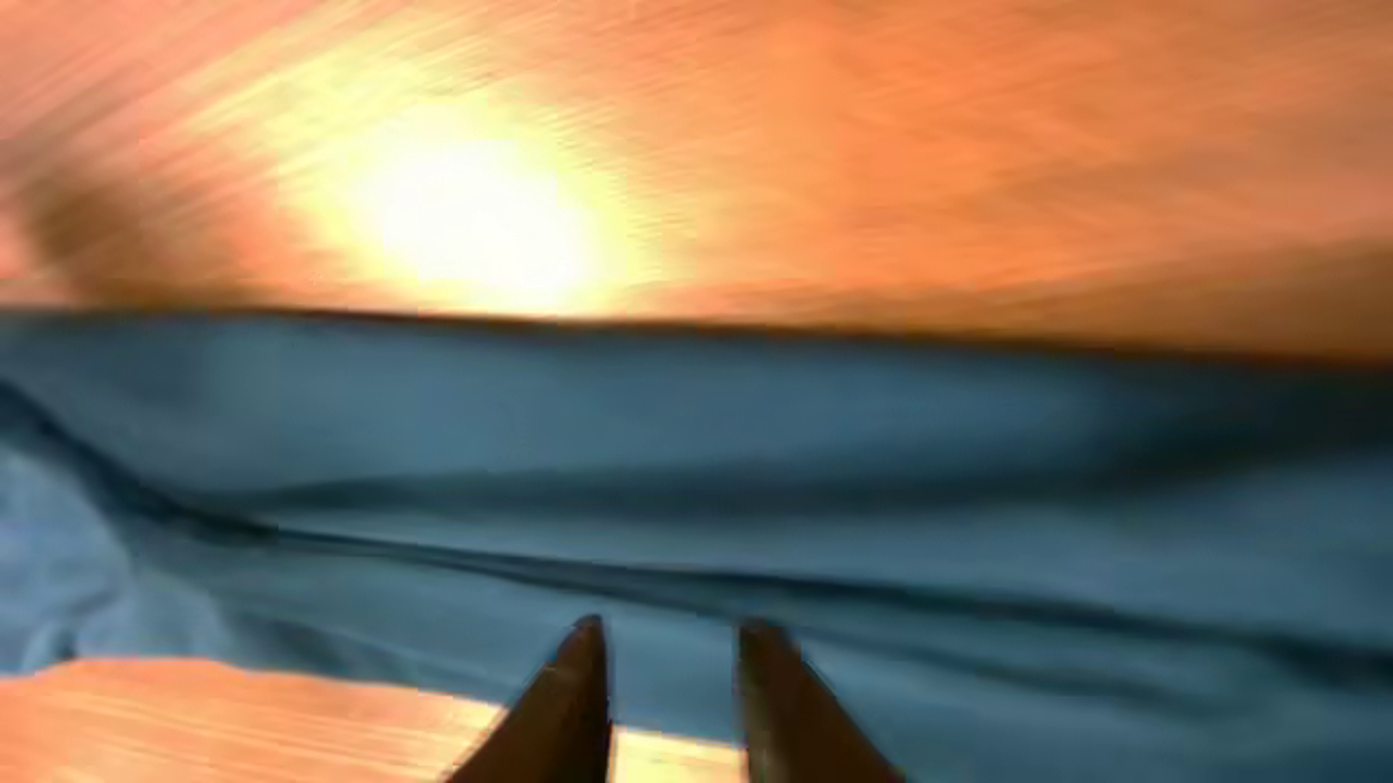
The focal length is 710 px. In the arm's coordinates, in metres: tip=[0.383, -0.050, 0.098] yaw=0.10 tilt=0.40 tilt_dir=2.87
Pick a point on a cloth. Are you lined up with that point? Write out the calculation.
Cloth: at (1061, 542)
Where the gripper would land: (838, 410)
Error right in the image ≈ 0.060 m
Error up in the image ≈ -0.027 m
Image right, in the arm's axes = (cos(yaw), sin(yaw)) = (cos(0.10), sin(0.10)) = (0.995, 0.100)
Image up, in the arm's axes = (-sin(yaw), cos(yaw)) = (-0.100, 0.995)
Move = error right × image right + error up × image up = 0.060 × (0.995, 0.100) + (-0.027) × (-0.100, 0.995) = (0.062, -0.021) m
New position = tip + move = (0.383, -0.050) + (0.062, -0.021) = (0.445, -0.071) m
Distance to move = √(0.062² + (-0.021)²) = 0.065 m
Lined up (within 0.02 m)? 0.065 ≥ 0.02, so no
